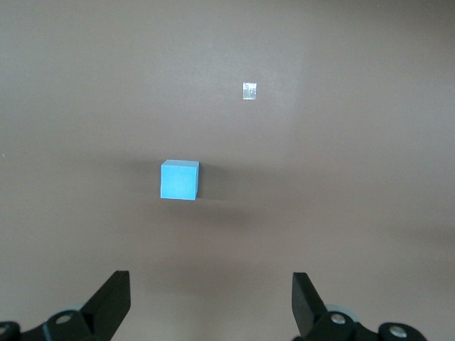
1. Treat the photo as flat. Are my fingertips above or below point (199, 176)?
Below.
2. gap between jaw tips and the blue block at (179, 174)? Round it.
~33 centimetres.
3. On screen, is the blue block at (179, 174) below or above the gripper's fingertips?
Above.
